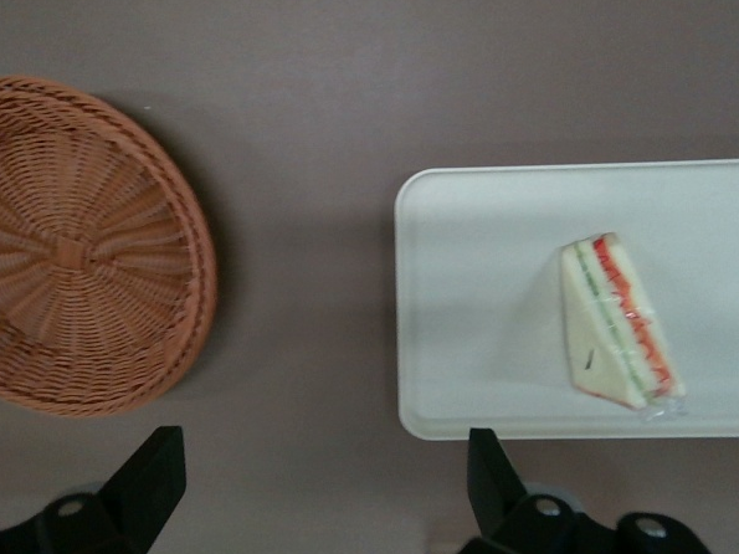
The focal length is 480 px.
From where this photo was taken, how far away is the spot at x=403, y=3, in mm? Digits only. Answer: 382
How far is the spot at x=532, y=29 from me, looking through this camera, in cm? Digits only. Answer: 38.3
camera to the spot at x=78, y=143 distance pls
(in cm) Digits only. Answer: 40.9
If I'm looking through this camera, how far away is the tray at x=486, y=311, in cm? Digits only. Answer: 45.1
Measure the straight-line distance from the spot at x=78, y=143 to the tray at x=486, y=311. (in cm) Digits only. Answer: 38.9
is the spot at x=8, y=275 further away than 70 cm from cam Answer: no
